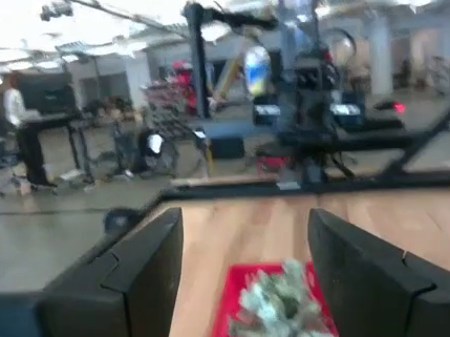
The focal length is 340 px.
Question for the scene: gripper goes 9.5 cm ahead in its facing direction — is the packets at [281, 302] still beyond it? Yes.
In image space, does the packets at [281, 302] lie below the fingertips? Yes.
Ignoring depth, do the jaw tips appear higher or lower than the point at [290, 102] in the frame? In the frame, the jaw tips appear lower than the point at [290, 102].
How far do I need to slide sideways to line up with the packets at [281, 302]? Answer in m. Just about 0.049 m right.
